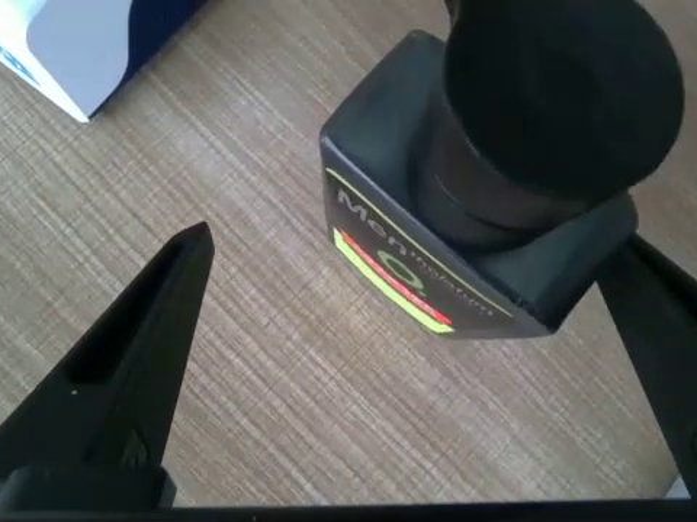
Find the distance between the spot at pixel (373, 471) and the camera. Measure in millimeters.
180
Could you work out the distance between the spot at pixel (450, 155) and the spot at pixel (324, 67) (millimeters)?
158
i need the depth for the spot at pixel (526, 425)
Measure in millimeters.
184
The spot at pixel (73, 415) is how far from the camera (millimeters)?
70
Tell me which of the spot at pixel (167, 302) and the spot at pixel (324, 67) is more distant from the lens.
spot at pixel (324, 67)
